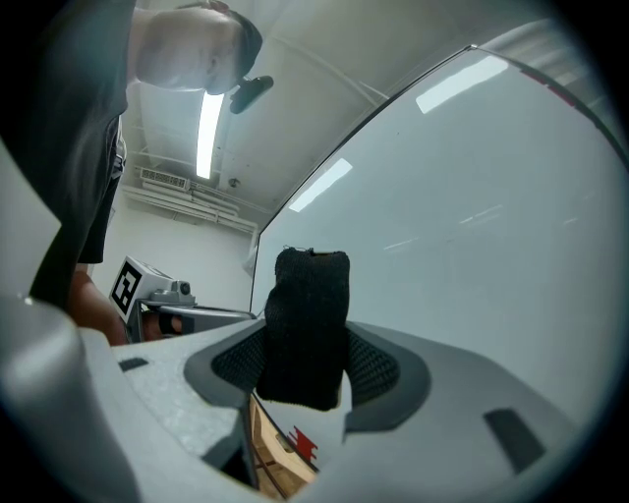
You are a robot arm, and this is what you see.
Determine whether the spot at pixel <211, 205> is located at a distance greater than 400 centimeters from the camera. (yes/no)
=> no
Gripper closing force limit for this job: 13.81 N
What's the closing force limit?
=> The gripper closing force limit is 13.81 N.
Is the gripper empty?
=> No, it's holding something.
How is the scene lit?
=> By bright overhead strip lights
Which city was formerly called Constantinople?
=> Istanbul was formerly called Constantinople.
Estimate, in the real 3D scene, the distance from the spot at pixel <266, 137> to the eraser seen at <310, 295>. I need it in centimetres. Tell me briefly.
=> Roughly 226.9 centimeters in a straight line.
distance camera the eraser seen at <310, 295>
I need it in centimetres. Tell me briefly.
=> Around 9.9 centimeters.
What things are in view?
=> Whiteboard, black fuzzy block, gripper jaws, a person, black-and-white marker, ceiling lights
